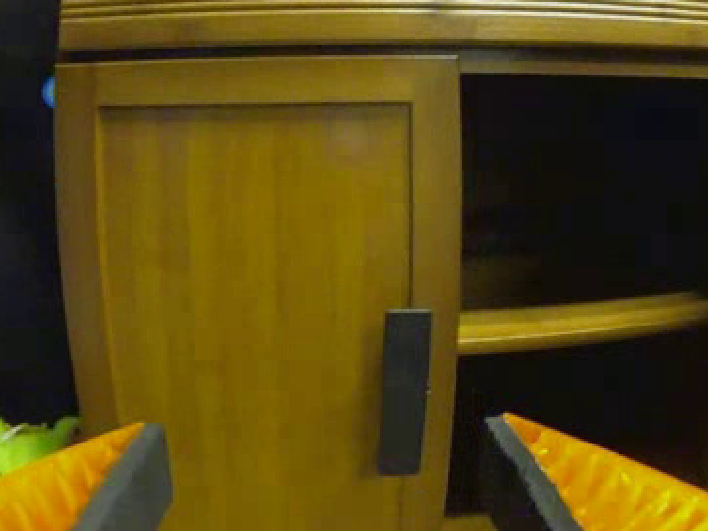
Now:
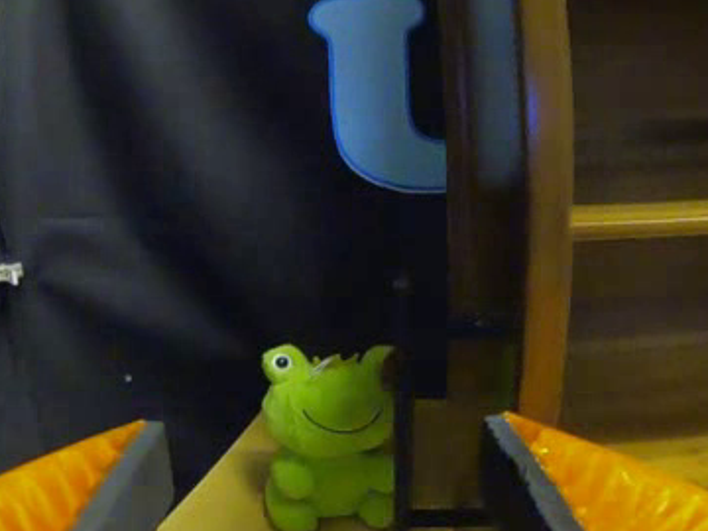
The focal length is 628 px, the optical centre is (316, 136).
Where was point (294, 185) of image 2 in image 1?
[22, 252]
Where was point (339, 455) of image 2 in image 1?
hidden
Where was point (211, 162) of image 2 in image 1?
out of view
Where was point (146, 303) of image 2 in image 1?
out of view
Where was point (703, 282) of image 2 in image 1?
hidden
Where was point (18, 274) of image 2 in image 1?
out of view
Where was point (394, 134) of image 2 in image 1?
hidden
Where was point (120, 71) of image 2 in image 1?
out of view
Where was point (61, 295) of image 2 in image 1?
out of view
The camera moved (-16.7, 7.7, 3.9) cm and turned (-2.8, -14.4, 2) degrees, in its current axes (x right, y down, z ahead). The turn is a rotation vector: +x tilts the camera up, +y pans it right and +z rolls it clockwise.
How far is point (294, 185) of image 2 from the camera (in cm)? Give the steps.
Match in image 1: (22, 252)
Lens distortion: too large to triangulate
Depth by eye ≈ 88.6 cm
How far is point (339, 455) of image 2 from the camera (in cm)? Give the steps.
Match in image 1: hidden, so can't triangulate
Depth by eye ≈ 52.8 cm
